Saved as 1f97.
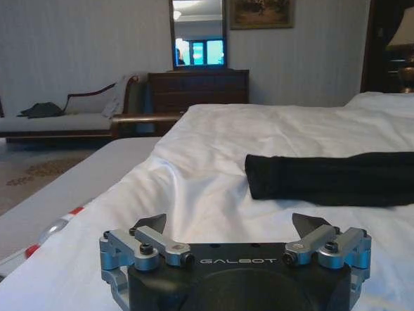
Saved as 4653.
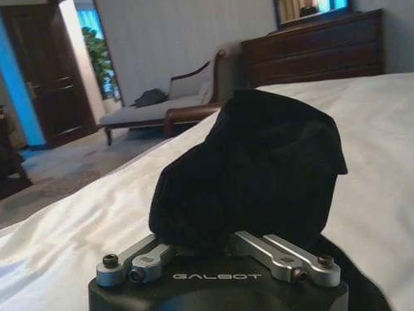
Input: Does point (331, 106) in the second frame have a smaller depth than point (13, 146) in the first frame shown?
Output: Yes
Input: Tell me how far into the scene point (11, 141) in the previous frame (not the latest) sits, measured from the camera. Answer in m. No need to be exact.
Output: 3.6 m
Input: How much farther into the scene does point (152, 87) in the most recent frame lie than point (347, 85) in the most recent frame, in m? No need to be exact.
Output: 3.0 m
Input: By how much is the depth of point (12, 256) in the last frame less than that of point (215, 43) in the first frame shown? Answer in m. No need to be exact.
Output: 3.0 m
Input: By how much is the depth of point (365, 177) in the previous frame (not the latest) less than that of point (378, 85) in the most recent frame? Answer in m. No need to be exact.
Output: 0.6 m
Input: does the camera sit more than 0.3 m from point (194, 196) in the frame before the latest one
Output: Yes
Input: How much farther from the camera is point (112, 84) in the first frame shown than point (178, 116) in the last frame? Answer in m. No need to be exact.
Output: 1.8 m
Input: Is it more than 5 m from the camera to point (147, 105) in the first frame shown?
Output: No
